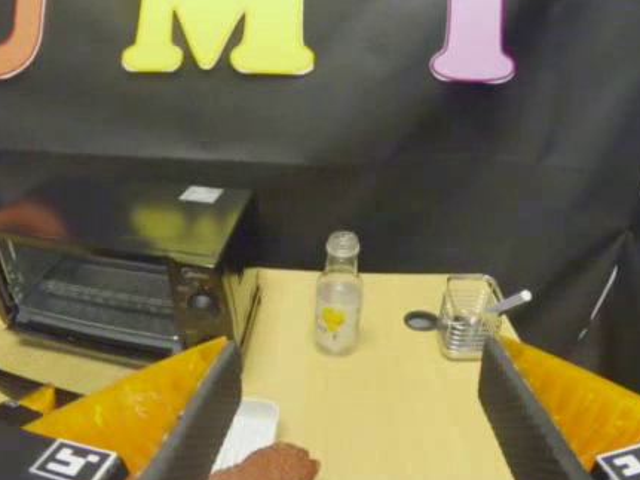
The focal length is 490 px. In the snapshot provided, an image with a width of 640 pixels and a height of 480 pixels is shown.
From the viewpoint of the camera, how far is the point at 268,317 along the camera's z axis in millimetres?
705

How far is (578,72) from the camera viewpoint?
0.73m

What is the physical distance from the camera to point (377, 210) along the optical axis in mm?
869

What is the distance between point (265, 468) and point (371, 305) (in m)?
0.41

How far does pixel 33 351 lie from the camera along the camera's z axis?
554 millimetres

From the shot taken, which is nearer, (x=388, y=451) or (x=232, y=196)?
(x=388, y=451)

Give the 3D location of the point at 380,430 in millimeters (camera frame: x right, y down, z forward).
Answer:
(65, 253, 505)

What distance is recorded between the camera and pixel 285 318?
0.71m

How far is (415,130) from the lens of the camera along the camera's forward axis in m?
0.80

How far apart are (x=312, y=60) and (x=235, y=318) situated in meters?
0.51

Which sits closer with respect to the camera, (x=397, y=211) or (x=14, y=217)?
(x=14, y=217)

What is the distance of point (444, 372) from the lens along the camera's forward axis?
0.60m

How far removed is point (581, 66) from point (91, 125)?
0.94 meters

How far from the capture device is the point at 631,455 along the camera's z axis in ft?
0.23

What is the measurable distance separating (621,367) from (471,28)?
0.91 metres

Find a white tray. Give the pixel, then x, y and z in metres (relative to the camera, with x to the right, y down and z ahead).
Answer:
(248,436), at (-0.077, 0.239, 0.459)

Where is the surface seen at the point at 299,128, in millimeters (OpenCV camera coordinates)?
(-38, -220, 807)

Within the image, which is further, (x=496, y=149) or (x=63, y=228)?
(x=496, y=149)
